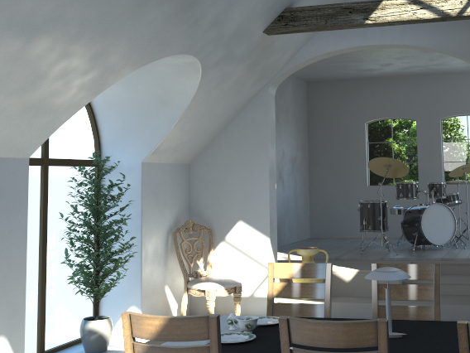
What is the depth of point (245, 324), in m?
4.049
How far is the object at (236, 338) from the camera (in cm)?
389.5
